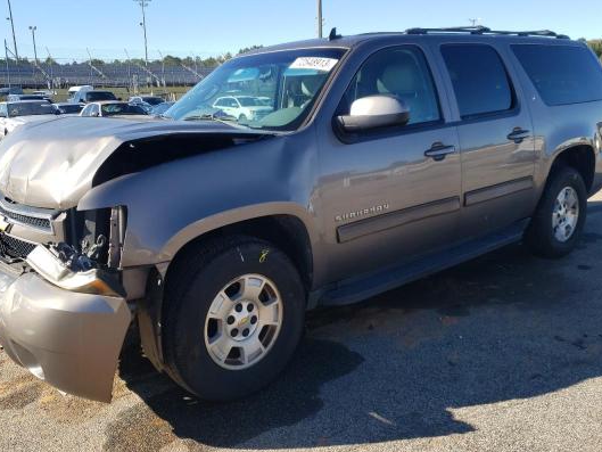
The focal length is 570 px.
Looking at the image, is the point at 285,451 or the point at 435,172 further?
the point at 435,172

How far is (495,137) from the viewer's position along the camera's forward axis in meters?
4.39

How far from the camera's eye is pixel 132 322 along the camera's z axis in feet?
9.19

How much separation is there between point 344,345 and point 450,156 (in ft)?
4.88

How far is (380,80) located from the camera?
379 centimetres

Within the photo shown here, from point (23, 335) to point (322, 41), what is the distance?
2660mm

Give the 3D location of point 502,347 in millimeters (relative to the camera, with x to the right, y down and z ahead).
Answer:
(1284, 777, 3736)

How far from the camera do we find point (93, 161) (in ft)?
8.59

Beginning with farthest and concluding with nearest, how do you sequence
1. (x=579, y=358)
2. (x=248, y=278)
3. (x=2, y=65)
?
(x=2, y=65), (x=579, y=358), (x=248, y=278)

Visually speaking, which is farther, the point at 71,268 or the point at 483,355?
the point at 483,355

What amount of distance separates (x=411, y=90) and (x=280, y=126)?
109cm

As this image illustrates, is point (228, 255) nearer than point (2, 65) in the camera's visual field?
Yes

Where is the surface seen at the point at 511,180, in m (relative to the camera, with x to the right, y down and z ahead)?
(1.67, -0.36, 4.63)

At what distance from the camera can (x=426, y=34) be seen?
416cm

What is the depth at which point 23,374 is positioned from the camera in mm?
3490

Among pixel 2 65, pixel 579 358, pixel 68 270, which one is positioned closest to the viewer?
pixel 68 270

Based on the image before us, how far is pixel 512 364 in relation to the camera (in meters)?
3.51

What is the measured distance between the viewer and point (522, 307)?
4.38 meters

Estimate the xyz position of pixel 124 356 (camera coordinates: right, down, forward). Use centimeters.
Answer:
(-113, 84, 366)

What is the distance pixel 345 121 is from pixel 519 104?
2048mm

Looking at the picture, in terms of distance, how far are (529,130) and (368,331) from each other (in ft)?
7.16

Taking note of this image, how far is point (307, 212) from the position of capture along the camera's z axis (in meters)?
3.22

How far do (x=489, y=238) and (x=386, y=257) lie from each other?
1315mm
